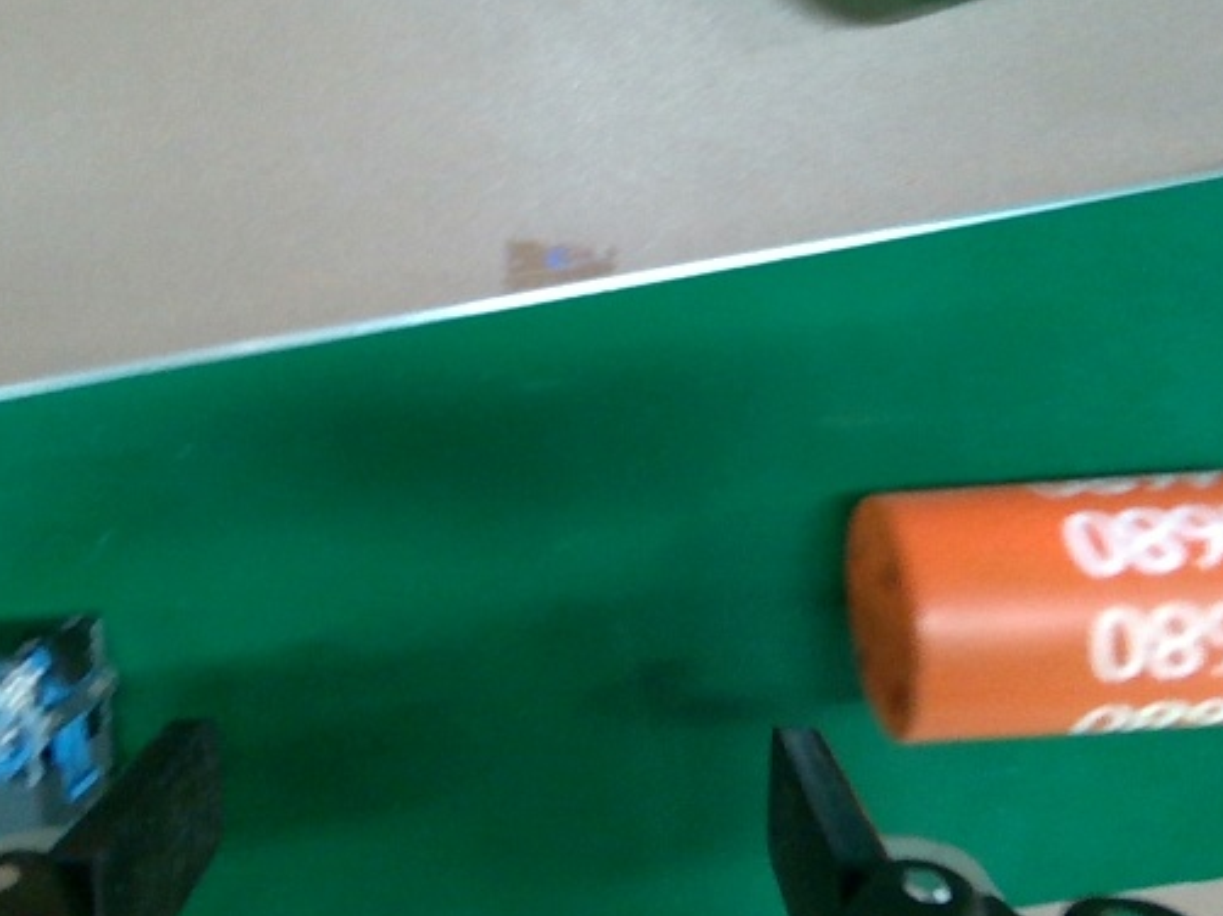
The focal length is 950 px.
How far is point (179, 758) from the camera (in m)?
0.136
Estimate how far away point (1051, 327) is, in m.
0.183
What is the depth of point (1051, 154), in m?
0.245
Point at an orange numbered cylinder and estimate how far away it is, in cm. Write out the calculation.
Pixel: (1168, 600)
Edges: (1089, 481), (1104, 732)
Span in pixels = √((1104 - 1089)² + (732 - 481)²) = 251 px
Actual span ≈ 4.5 cm
Depth = focal length × actual span / span in pixels = 950 × 4.5 / 251 = 17.0 cm
